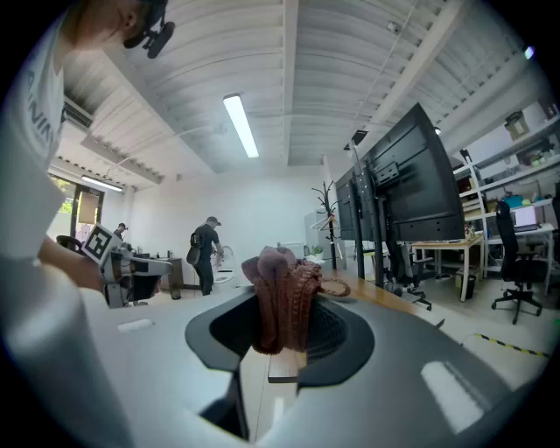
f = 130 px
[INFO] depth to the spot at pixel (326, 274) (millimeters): 1066
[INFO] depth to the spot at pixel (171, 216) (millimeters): 2698
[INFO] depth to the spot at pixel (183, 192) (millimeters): 2790
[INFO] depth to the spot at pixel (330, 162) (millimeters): 2656
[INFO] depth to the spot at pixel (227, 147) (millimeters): 2236
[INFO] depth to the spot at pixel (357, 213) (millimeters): 904
